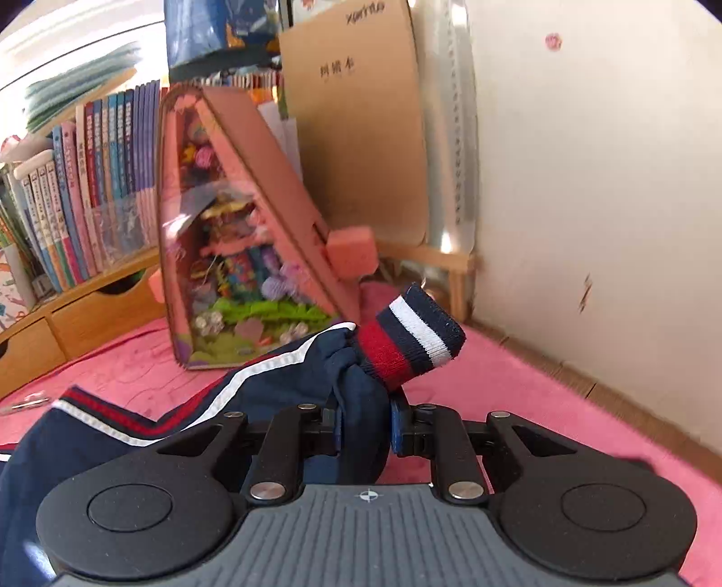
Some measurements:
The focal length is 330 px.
How far does the wall at [608, 181] sit from the pink triangular diorama at [234, 252] (centimeters)? Roughly is fine.
Answer:
It comes to 28 centimeters.
Could you estimate how much farther the pink triangular diorama at [234, 252] is from the camera than the wall at [608, 181] (centimeters)? Roughly is fine.
Answer:
Approximately 8 centimeters.
What is the depth value of point [267, 166] (centimeters)? Roughly is fine.
Answer:
Roughly 24 centimeters.
Distance, the cardboard sheet at [357, 135] to point [267, 166] (centimeters)? Roughly is fine.
Answer:
I get 12 centimeters.
